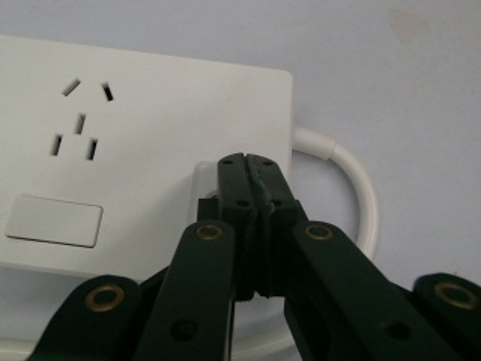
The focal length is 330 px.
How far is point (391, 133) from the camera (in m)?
0.15
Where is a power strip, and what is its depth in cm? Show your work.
Location: (62, 133)
Endpoints: (75, 272), (102, 48)
Size in pixels = √((102 - 75)² + (272 - 48)²) = 226 px
Actual size ≈ 8.4 cm
Distance = focal length × actual size / size in pixels = 330 × 8.4 / 226 = 12.3 cm
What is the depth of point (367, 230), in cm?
12.7
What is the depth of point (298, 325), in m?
0.07
